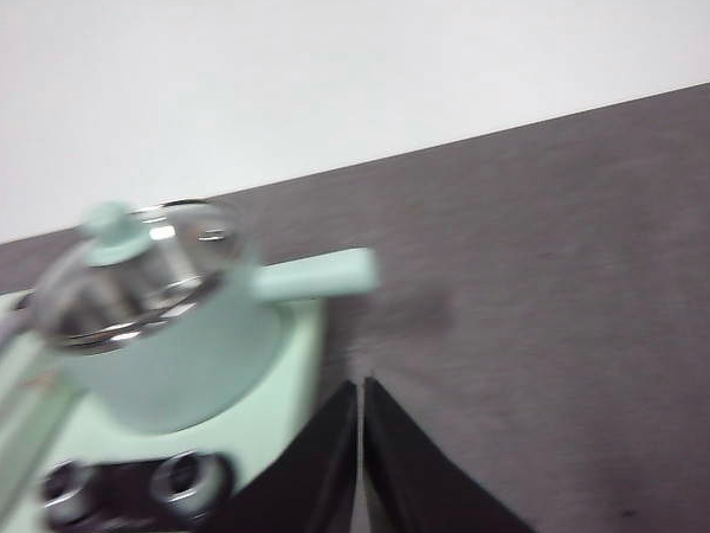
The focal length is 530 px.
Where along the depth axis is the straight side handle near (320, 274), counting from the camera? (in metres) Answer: 0.351 metres
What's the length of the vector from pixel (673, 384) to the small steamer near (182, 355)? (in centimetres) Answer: 31.5 centimetres
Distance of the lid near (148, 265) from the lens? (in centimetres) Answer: 36.1 centimetres
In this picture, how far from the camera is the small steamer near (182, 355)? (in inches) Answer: 13.0 inches
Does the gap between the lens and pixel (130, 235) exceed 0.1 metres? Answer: yes
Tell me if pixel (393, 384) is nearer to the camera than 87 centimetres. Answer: yes
